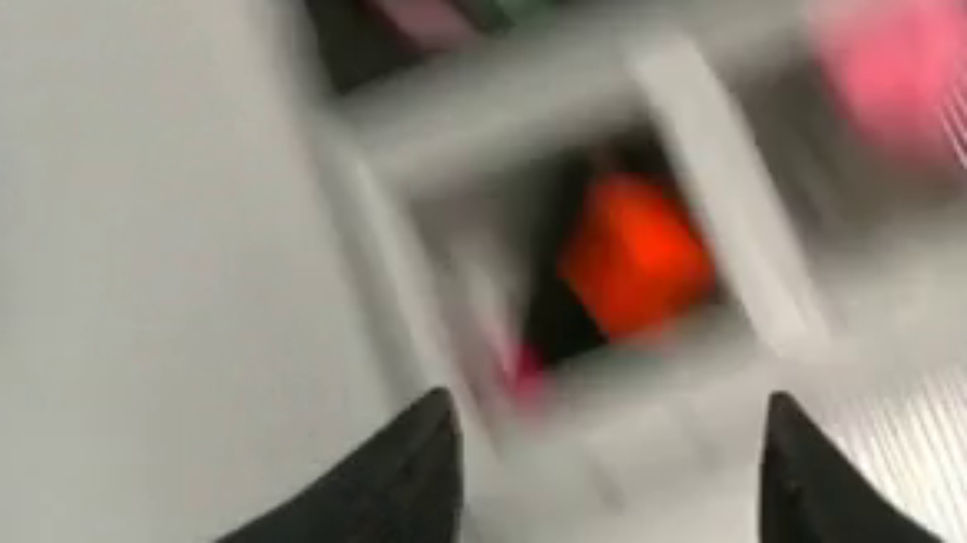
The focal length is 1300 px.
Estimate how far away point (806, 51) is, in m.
0.36
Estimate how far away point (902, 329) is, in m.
0.34
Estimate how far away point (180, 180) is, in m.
0.49
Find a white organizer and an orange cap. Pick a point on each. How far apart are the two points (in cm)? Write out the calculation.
White organizer: at (730, 326), depth: about 34.8 cm
Orange cap: at (637, 246), depth: about 35.3 cm
Offset in the image plane: about 3.3 cm
Depth offset = 35.3 - 34.8 = 0.5 cm
Straight-line distance = sqrt(offset in the image plane^2 + depth offset^2) = sqrt(3.3^2 + 0.5^2) = 3.3 cm
